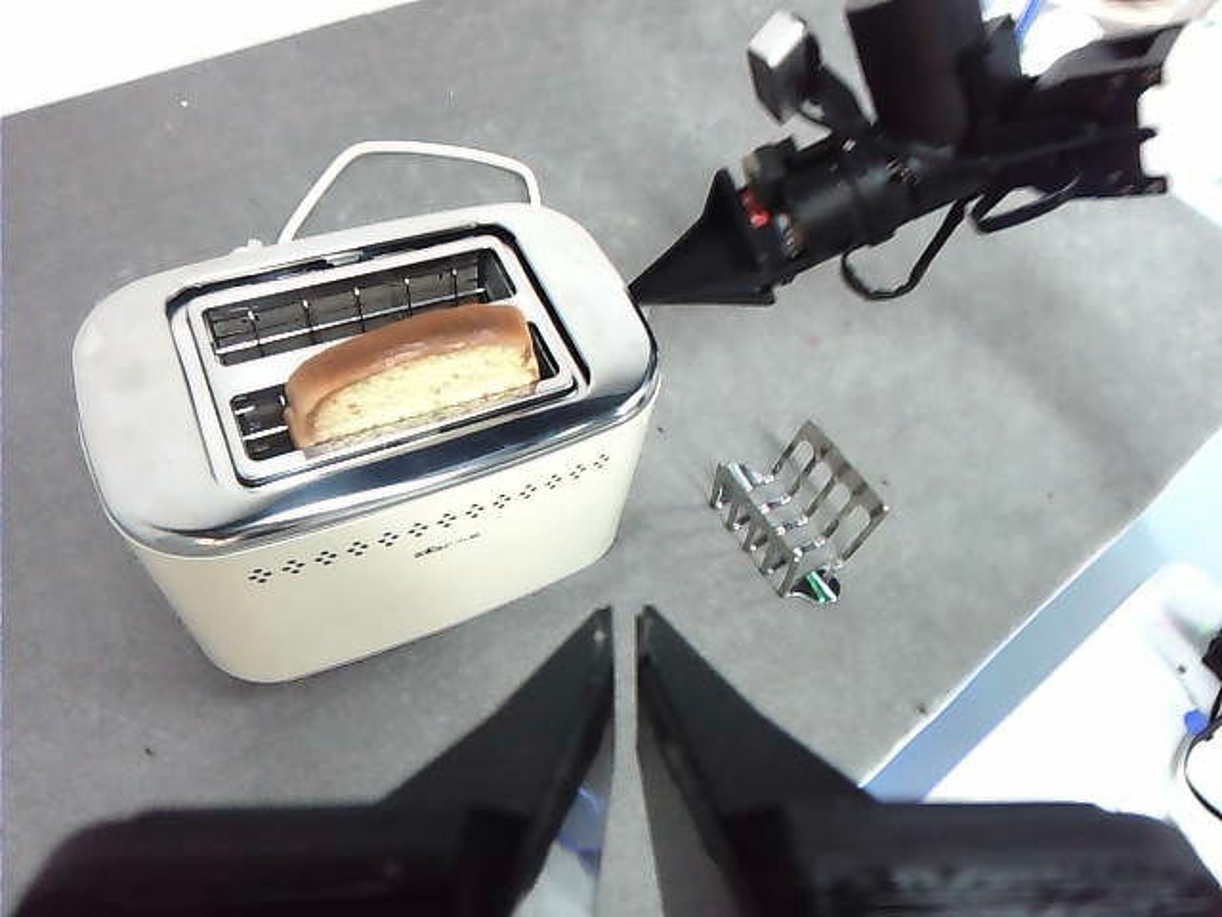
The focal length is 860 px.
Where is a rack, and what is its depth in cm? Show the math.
Location: (797, 505)
Opposite edges: (746, 550), (855, 467)
Size in the image = √((855 - 746)² + (550 - 467)²) = 137 px
Real size ≈ 8.9 cm
Depth = focal length · real size / size in the image = 860 · 8.9 / 137 = 55.9 cm
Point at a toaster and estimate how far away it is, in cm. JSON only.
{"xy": [384, 545], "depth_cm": 38.1}
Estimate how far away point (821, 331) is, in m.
0.688
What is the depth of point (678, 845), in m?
0.093
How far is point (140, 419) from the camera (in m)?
0.349
